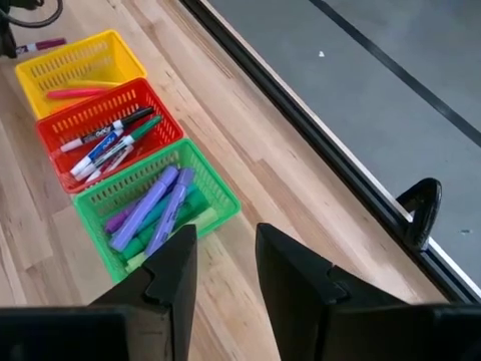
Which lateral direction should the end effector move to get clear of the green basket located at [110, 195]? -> right
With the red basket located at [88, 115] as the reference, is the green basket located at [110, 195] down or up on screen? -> down
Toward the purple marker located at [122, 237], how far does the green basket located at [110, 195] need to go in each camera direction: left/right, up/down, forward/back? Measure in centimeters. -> 2.0 cm right, 4.5 cm down, 2.4 cm back
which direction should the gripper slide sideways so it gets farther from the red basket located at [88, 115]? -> right
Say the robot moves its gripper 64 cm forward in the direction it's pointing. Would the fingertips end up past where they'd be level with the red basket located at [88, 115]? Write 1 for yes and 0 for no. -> 1
